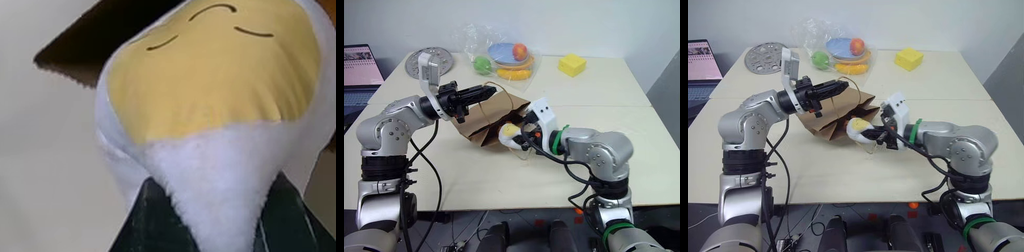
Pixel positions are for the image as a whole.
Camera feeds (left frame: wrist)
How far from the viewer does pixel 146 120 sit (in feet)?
0.273

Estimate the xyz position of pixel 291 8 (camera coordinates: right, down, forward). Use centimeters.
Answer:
(2.5, -2.4, 10.4)

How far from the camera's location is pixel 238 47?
8.9 centimetres

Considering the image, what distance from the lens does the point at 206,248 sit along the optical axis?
6.8 centimetres

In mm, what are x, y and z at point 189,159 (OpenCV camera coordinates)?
(3, 5, 73)

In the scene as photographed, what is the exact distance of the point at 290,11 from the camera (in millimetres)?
102

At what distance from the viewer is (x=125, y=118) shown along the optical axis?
0.090 metres

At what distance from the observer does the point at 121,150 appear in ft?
0.303

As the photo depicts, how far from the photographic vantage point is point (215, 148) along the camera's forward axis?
0.239 ft

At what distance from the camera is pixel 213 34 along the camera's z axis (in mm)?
95

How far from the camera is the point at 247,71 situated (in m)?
0.083

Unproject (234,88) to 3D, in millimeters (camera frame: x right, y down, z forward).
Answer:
(10, -6, 79)
